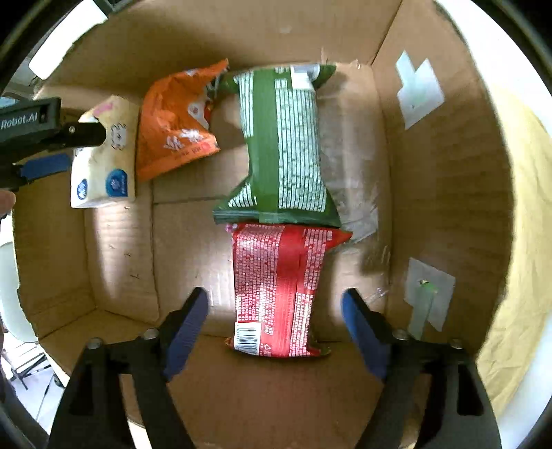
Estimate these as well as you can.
Q1. Is the surface at (128, 204) more in the foreground than the surface at (180, 365)? Answer in JSON.
A1. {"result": false}

Q2. Say the depth of the surface at (283, 60). Give it in m. Answer in JSON.
A2. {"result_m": 0.119}

Q3. Work out how far the surface at (339, 169) is from the camera's viewpoint. Give it in m. Answer in JSON.
A3. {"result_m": 0.128}

Q4. Camera-to-surface at (187, 397) range (m)? Answer in JSON.
A4. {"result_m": 0.097}

